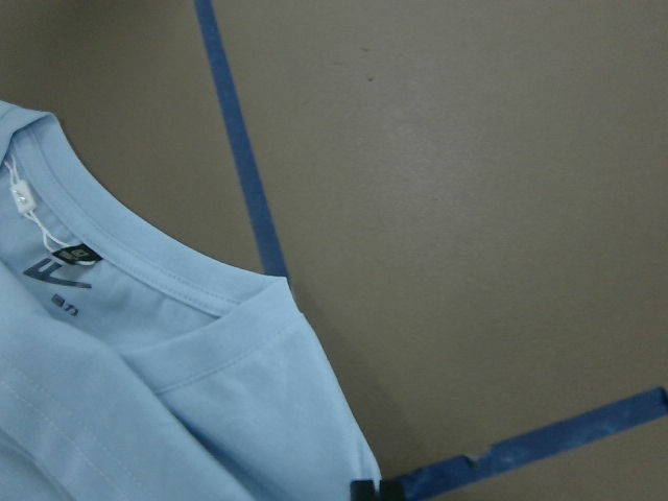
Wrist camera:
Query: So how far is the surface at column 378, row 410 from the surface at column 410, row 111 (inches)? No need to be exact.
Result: About 6 inches apart.
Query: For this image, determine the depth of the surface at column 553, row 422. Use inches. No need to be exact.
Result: About 7 inches from the camera.
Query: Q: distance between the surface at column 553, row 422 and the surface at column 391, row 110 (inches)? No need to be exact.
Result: roughly 6 inches
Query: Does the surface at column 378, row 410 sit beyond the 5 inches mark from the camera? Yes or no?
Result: yes
